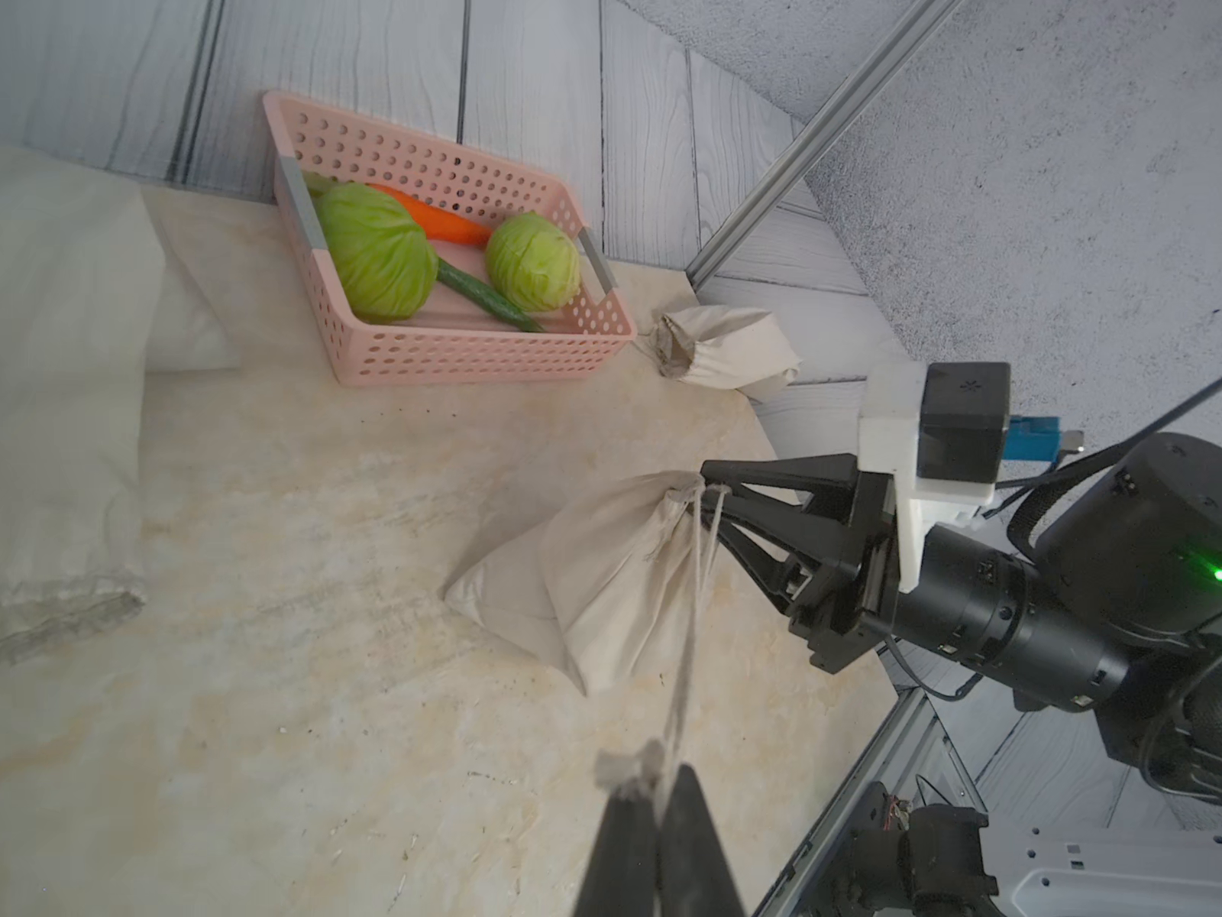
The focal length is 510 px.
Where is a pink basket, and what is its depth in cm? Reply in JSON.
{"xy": [451, 345], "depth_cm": 41.5}
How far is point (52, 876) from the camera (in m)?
0.235
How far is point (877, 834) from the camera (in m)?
0.526
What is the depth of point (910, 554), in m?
0.201
